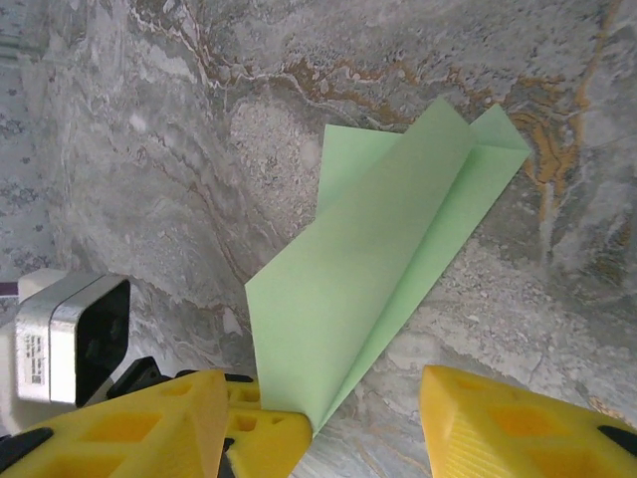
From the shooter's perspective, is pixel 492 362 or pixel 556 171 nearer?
pixel 556 171

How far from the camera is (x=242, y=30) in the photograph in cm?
19.3

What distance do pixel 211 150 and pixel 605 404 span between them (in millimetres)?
214

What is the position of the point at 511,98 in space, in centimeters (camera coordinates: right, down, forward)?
(5.4, -4.0, 11.0)

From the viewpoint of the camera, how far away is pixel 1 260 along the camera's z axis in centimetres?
61.8

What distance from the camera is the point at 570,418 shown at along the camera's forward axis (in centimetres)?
6.4

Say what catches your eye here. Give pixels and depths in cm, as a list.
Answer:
- paper [368, 269]: 13.4 cm

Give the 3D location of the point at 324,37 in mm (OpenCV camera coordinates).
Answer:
(2, -81, 156)

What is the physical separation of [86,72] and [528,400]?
0.45 meters

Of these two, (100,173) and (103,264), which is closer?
(100,173)

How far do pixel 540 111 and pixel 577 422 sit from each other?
7.9 cm

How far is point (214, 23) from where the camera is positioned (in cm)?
21.0

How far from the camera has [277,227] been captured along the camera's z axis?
196mm

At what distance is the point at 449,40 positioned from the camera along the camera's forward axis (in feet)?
0.39

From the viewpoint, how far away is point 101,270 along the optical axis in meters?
0.45

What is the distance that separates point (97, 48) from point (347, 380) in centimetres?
36.4

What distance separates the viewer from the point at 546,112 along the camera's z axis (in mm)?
104

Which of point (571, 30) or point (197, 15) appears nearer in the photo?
point (571, 30)
